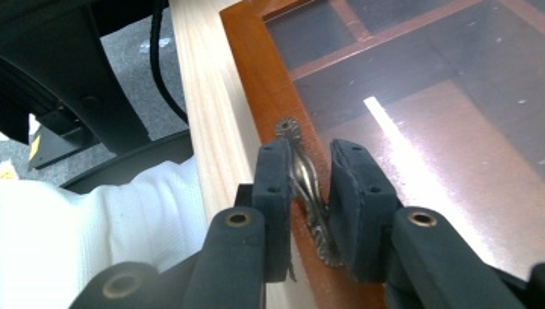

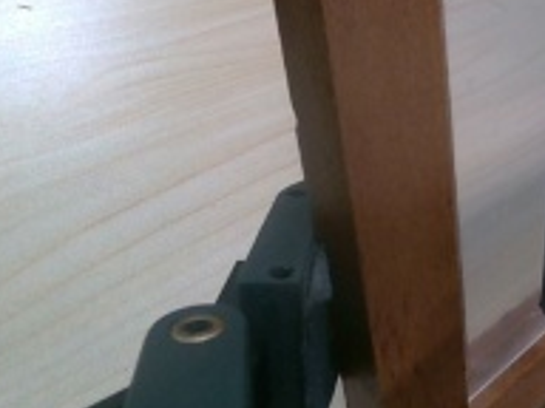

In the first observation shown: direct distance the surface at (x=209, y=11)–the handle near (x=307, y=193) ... 27.0 cm
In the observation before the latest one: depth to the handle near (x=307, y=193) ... 10.0 cm
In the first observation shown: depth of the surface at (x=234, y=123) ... 23.0 cm
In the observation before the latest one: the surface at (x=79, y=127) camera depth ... 132.4 cm
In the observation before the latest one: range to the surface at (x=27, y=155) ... 135.4 cm
